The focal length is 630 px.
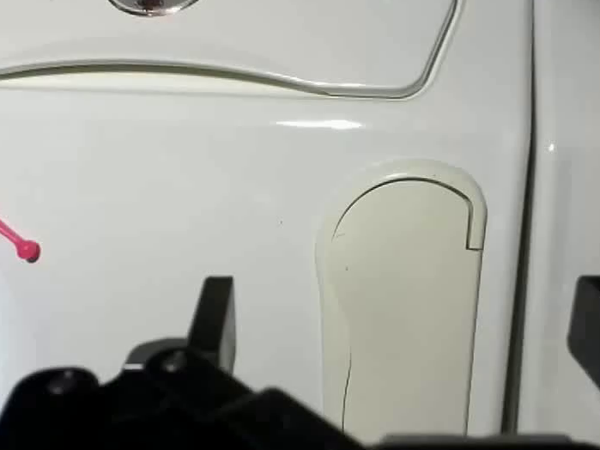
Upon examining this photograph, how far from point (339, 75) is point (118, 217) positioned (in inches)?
9.22

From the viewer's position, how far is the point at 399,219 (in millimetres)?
515

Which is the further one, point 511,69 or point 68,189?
point 68,189

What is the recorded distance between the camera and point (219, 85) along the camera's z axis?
0.533 m

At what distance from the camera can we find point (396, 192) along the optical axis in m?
0.512

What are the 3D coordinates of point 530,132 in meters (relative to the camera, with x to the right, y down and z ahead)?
(0.179, -0.072, 0.496)

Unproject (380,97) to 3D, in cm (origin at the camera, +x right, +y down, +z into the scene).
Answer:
(6.5, -10.3, 51.2)

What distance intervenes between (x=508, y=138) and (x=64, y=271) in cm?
40.9

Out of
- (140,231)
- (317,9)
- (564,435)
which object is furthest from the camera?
(140,231)

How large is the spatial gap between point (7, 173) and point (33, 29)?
13.4cm

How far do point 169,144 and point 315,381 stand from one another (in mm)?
243

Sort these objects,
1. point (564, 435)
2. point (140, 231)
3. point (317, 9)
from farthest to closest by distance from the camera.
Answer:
point (140, 231)
point (317, 9)
point (564, 435)

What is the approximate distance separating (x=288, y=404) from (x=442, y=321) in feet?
1.450

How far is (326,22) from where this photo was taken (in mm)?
522

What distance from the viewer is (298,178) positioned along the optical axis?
52.8 centimetres

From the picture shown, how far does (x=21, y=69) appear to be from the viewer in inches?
22.18

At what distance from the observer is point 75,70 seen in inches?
21.97

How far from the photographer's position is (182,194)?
0.552 metres

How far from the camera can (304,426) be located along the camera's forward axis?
0.091m

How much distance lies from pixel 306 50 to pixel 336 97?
0.047 metres

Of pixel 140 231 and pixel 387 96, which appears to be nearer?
pixel 387 96

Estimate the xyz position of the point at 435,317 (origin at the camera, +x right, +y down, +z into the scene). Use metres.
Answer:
(0.111, 0.076, 0.519)

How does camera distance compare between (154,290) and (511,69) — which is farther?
(154,290)
